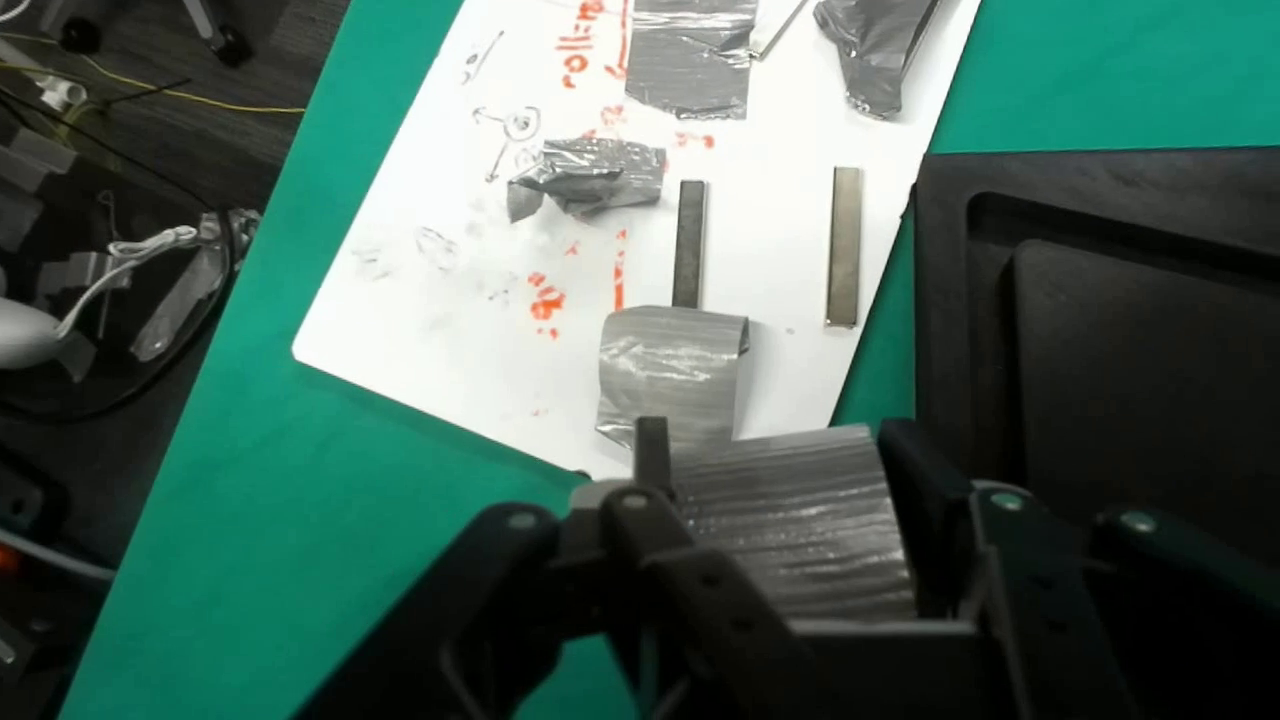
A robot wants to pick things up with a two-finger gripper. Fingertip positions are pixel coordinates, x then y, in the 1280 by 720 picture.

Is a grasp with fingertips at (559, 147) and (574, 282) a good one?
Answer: Yes

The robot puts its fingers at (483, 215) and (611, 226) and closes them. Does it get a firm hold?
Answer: No

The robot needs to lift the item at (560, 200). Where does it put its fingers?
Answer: [[500, 235], [658, 181]]

